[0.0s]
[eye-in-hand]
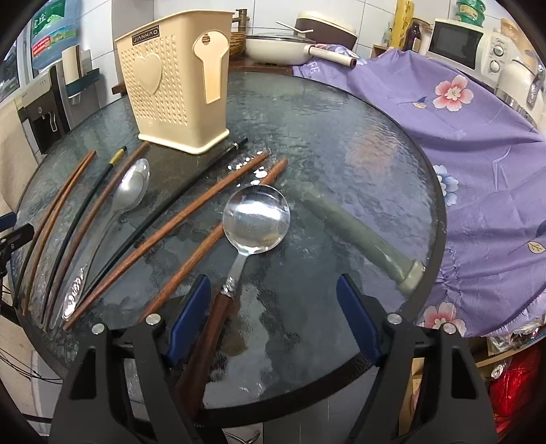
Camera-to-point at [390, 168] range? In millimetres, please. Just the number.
234
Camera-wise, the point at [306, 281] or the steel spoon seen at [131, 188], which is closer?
point at [306, 281]
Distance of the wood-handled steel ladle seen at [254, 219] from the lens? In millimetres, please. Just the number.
139
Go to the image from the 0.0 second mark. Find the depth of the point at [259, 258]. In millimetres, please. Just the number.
144
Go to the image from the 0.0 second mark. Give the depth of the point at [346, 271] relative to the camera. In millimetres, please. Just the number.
141
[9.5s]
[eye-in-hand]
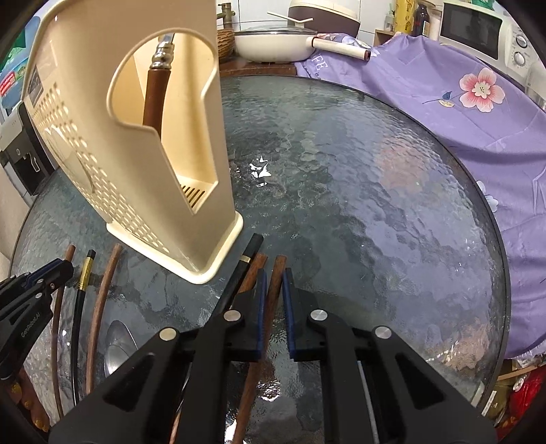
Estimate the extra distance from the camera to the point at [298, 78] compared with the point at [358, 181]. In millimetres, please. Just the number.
243
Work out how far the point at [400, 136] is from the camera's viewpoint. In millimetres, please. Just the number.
255
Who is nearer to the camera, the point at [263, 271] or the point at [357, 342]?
point at [357, 342]
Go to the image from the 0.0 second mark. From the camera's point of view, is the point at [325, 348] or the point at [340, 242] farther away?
point at [340, 242]
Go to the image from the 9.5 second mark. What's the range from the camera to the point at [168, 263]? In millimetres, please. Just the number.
136
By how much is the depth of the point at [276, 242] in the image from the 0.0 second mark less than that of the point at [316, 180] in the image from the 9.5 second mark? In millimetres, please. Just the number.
49
